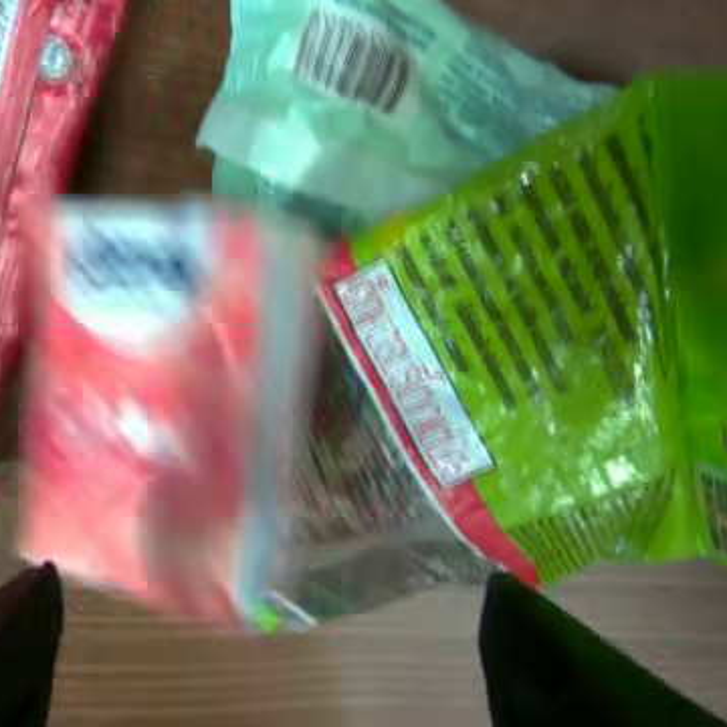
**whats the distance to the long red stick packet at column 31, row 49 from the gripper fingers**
11.1 cm

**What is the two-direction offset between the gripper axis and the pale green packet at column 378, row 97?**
right by 2.2 cm, then up by 6.5 cm

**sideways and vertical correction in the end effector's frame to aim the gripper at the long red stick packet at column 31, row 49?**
left by 4.7 cm, then up by 7.4 cm

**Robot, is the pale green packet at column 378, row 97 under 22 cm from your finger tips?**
yes

